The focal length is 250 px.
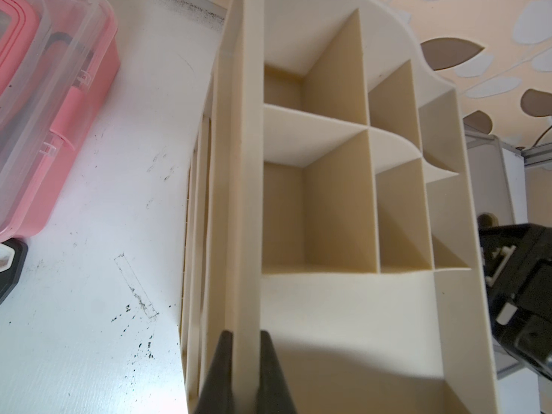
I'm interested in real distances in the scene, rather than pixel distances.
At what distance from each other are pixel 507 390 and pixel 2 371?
800mm

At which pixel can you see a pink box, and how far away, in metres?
[74, 113], 0.228 metres

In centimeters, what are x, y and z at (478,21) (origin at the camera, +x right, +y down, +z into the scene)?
(30.2, -26.3, 41.5)

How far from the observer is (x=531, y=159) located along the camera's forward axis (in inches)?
27.54

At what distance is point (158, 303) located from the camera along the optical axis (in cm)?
30.5

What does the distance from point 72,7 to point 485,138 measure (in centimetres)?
81.5

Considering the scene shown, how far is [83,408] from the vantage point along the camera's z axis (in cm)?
25.9

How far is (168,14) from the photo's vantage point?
14.28 inches

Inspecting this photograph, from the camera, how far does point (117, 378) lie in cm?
27.6

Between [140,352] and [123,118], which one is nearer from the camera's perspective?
[140,352]

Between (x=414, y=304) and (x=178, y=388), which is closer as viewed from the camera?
(x=414, y=304)

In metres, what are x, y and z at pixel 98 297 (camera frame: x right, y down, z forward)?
(-0.214, 0.102, 0.278)

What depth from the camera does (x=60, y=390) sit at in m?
0.252

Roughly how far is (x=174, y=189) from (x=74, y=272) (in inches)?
5.85

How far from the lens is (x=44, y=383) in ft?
0.809

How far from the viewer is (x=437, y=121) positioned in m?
0.207

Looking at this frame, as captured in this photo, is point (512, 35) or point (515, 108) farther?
point (515, 108)

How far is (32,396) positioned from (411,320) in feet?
1.240
